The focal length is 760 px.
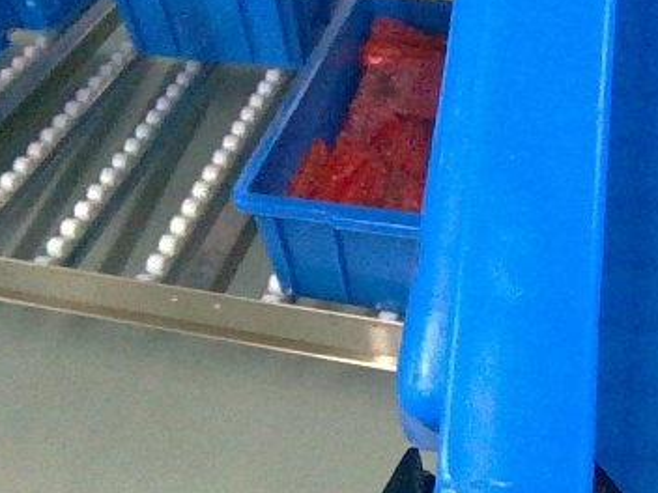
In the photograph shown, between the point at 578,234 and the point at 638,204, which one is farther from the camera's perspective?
the point at 638,204

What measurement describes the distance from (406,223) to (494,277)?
2.327ft

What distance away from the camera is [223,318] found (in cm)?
99.1

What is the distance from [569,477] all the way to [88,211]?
3.704ft

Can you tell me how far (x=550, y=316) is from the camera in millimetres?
73

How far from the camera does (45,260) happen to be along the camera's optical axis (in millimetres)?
1097

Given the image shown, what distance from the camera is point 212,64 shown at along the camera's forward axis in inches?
52.70

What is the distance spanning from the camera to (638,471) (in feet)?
0.68

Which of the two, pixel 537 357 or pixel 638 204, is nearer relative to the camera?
pixel 537 357

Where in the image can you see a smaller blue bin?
(348, 213)

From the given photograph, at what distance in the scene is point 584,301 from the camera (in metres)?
0.07

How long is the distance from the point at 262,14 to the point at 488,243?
120.8 centimetres

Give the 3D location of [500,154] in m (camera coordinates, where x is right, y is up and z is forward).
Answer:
(0.018, 0.010, 0.079)

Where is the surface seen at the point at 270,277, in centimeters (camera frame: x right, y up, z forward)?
(-7.6, -4.2, 102.2)

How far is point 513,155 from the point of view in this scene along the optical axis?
0.08 meters

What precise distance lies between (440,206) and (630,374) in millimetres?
166

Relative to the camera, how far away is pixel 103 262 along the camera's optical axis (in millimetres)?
1109
